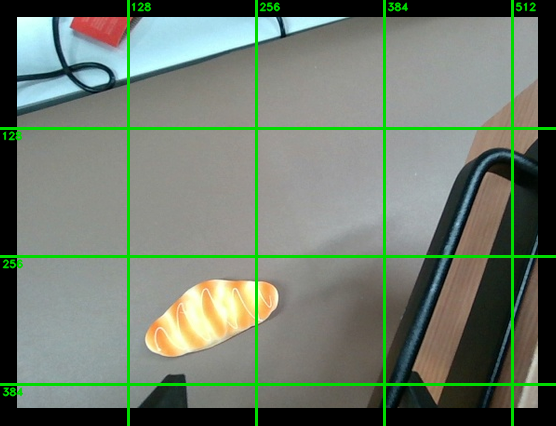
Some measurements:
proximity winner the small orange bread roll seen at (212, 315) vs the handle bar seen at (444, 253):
The handle bar
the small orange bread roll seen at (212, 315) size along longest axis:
131 mm
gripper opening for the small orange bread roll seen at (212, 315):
63 mm
